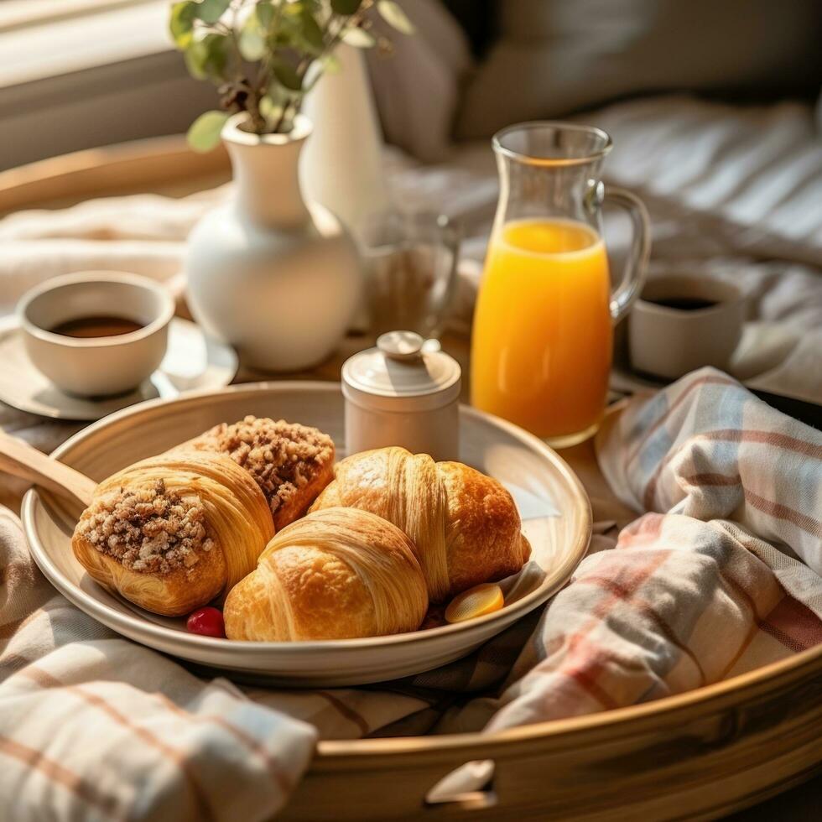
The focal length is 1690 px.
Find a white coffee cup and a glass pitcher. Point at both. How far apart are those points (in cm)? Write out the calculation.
White coffee cup: at (96, 351), depth ≈ 107.4 cm
Glass pitcher: at (551, 283), depth ≈ 107.6 cm
Offset in the image plane ≈ 29.4 cm
Depth offset = 107.6 - 107.4 = 0.2 cm
Straight-line distance = sqrt(offset in the image plane^2 + depth offset^2) = sqrt(29.4^2 + 0.2^2) = 29.4 cm
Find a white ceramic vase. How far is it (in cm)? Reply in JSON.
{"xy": [271, 260], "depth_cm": 112.4}
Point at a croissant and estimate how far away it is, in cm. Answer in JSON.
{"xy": [436, 515], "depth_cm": 90.9}
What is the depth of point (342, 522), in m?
0.883
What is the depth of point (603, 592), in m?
0.887
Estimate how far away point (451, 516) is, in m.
0.913
